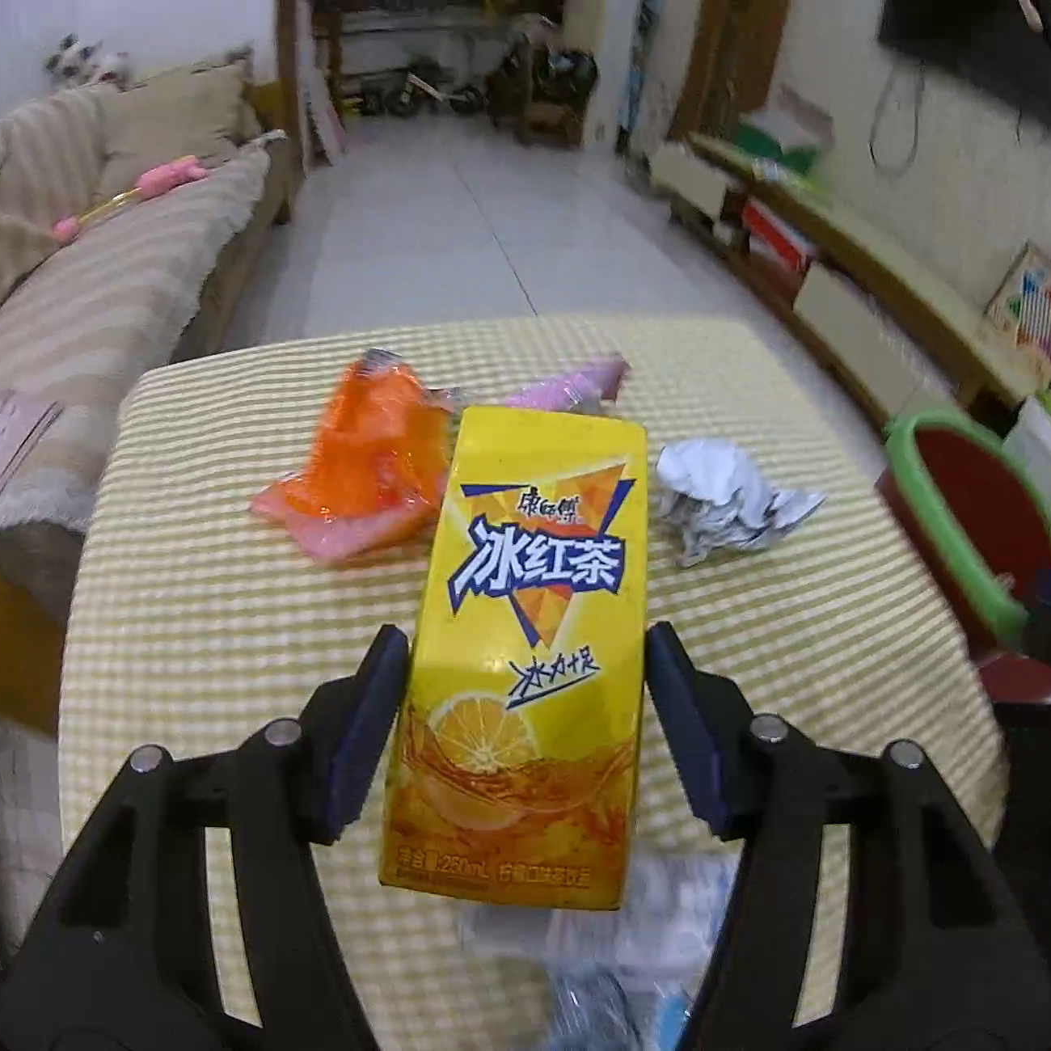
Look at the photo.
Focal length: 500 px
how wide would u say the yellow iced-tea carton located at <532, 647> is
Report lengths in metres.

0.053 m

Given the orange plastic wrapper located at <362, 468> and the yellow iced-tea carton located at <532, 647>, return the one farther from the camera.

the orange plastic wrapper

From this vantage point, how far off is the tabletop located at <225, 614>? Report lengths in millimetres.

201 mm

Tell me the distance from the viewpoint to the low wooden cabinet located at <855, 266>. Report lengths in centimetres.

97.2 cm

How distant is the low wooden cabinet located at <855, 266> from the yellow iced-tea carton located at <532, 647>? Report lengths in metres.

1.377 m

